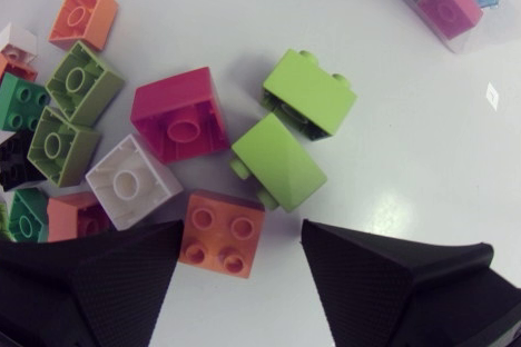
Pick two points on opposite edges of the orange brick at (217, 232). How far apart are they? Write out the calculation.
Actual span ≈ 3.2 cm
Endpoints: (183, 224), (258, 243)
Span in the image = √((258 - 183)² + (243 - 224)²) = 77 px
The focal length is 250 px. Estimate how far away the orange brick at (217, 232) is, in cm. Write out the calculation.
Depth = focal length · actual span / span in the image = 250 · 3.2 / 77 = 10.4 cm
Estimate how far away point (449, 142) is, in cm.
11.4
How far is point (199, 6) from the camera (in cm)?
11.9
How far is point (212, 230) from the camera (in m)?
0.100
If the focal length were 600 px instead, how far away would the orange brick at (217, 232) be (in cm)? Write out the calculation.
Depth = focal length · actual span / span in the image = 600 · 3.2 / 77 = 24.9 cm
